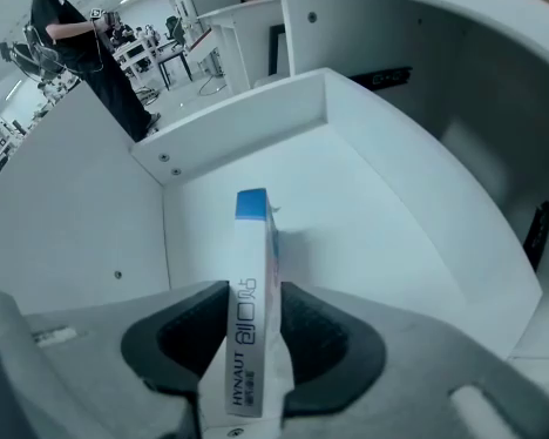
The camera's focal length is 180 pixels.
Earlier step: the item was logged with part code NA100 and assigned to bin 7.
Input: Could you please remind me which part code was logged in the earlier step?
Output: The part code was NA100.
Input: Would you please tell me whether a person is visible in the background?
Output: Yes, there is.
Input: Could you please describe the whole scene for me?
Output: A gripper with black fingertips is holding a slim white and blue box with printed text over an open white drawer. In the background there is a bright room with chairs and tables, and a person in dark clothes stands at the upper left.
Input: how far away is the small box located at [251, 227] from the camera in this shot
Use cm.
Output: It's 11.1 centimeters away.
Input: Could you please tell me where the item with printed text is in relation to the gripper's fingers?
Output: It is between the gripper's two black fingers.
